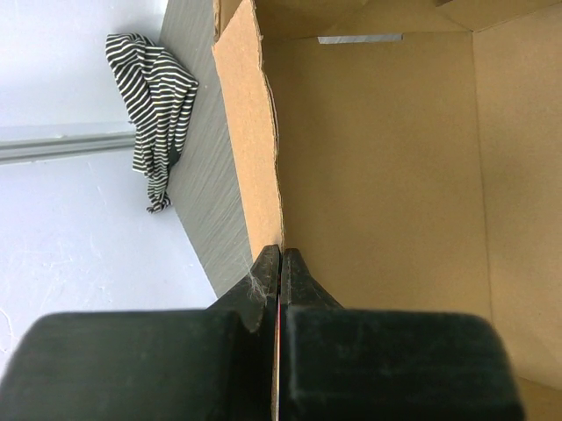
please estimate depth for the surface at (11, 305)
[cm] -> 52.6 cm
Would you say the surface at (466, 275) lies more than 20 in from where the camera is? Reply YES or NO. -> NO
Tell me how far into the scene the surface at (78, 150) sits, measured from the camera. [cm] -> 70.0 cm
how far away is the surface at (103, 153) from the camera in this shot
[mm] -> 736 mm
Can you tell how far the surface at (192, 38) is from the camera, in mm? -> 492 mm
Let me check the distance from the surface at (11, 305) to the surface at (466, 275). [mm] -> 626 mm
